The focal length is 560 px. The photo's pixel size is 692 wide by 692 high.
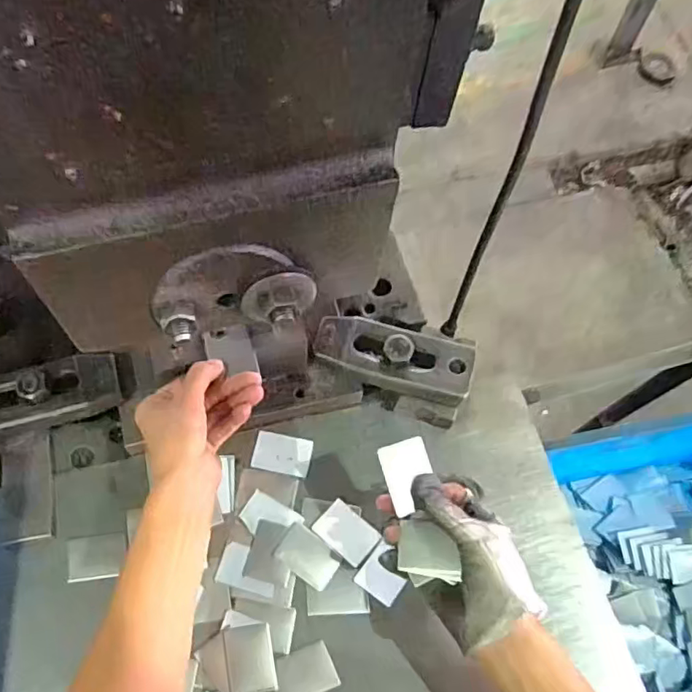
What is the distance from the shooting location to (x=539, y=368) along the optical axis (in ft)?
4.989

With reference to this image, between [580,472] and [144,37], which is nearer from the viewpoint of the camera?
[144,37]

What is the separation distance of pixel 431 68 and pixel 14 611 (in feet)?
1.532

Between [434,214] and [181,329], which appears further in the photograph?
[434,214]

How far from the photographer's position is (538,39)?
2.053m

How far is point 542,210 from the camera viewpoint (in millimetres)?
1731

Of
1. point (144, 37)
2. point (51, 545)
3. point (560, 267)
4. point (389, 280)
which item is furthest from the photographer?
point (560, 267)

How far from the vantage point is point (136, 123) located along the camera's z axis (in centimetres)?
21.2

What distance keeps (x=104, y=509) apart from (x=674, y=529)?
0.598 metres

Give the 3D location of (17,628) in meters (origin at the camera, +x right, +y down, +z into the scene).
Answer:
(-0.259, 0.222, 0.381)

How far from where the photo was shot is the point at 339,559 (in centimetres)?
42.5

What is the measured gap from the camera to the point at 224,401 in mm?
408

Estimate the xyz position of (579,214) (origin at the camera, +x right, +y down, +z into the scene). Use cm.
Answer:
(61.9, -32.3, 173.9)

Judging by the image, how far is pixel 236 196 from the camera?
253mm

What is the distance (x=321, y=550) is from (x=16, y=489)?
26.3cm

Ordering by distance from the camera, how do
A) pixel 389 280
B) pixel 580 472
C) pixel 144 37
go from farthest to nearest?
pixel 580 472
pixel 389 280
pixel 144 37

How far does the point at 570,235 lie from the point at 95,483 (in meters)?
1.490

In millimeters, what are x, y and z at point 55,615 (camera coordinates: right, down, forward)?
(-229, 212, 388)

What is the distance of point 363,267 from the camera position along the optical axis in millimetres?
559

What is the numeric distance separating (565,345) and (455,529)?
1.243 meters

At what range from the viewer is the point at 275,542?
0.425 metres

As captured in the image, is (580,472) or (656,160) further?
(656,160)

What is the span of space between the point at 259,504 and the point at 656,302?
4.783ft
